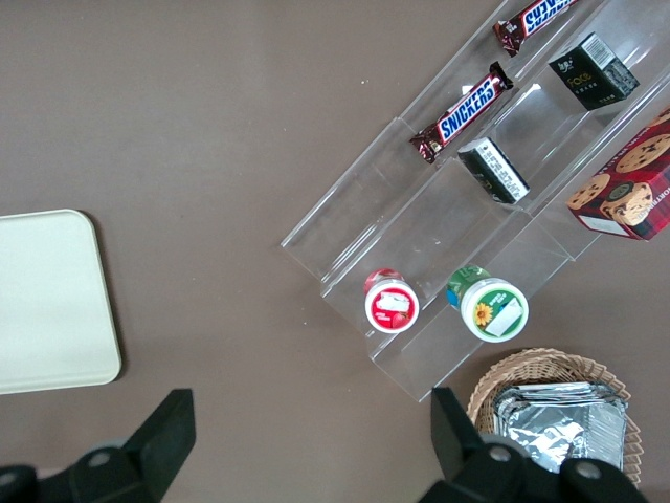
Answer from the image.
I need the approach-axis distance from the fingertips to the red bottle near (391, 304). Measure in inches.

Approx. 10.1 inches.

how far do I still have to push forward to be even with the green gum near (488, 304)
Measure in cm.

Approx. 19.3 centimetres.

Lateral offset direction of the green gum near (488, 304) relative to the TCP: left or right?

The answer is right.

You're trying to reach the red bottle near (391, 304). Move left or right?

Easy: right.

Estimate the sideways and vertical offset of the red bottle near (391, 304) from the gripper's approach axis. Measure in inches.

Go 2.4 inches right and 1.3 inches down.

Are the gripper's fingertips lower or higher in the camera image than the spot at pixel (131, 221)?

The gripper's fingertips are lower in the camera image.

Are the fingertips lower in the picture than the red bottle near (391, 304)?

Yes.

